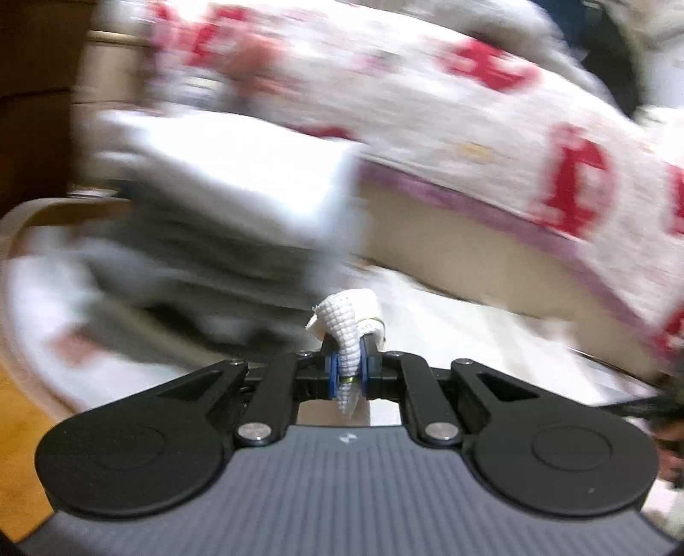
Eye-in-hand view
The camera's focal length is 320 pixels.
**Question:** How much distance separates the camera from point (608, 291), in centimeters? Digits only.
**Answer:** 58.3

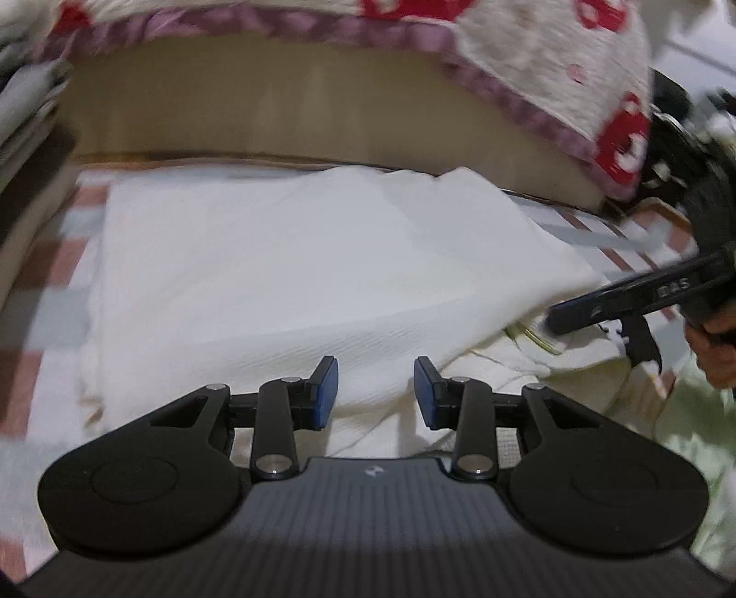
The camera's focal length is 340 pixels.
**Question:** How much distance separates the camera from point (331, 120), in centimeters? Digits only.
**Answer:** 46.1

